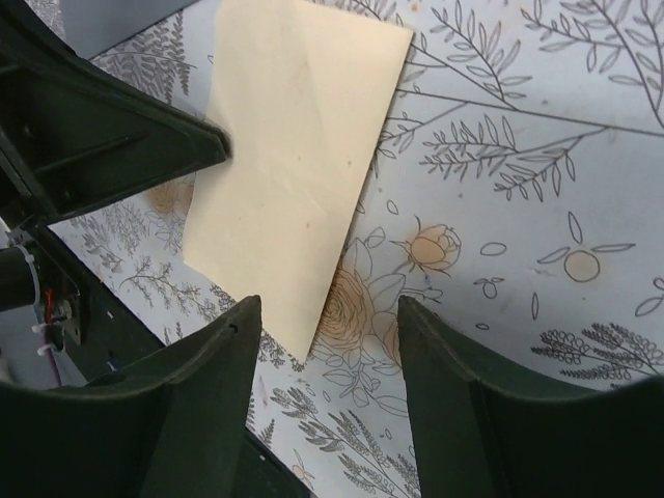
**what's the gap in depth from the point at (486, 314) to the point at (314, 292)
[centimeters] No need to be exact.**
About 5 centimetres

